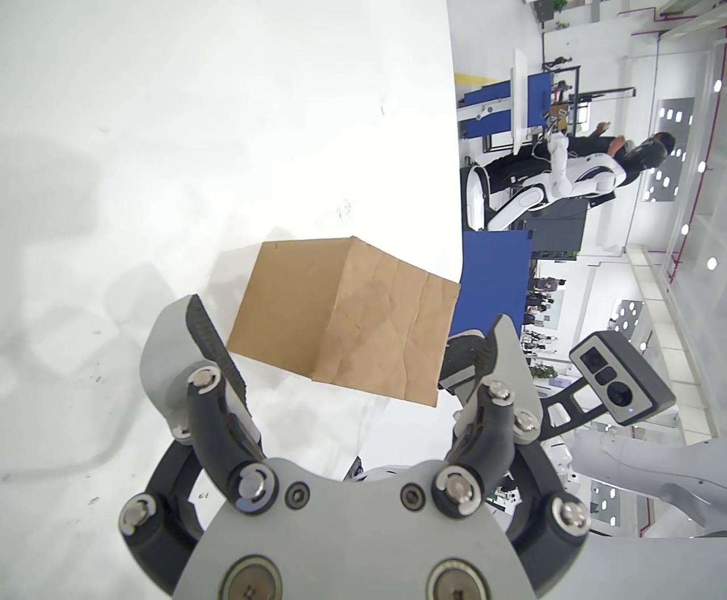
1. Given pixel (375,412) and pixel (134,64), return the one farther from the camera.
pixel (375,412)
2. Given pixel (306,83) and the brown cardboard carton at (341,319), return the one farther from the camera.
pixel (306,83)
3. Given pixel (213,194) and pixel (627,113), return the one farther from the camera.
pixel (627,113)
4. Given pixel (143,285) and pixel (76,268), return the one farther from the camera.
pixel (143,285)
5. So how far is pixel (306,83) from pixel (76,268)?
206 millimetres
6. How far does the brown cardboard carton at (341,319) sit from pixel (143,285)?
104 millimetres
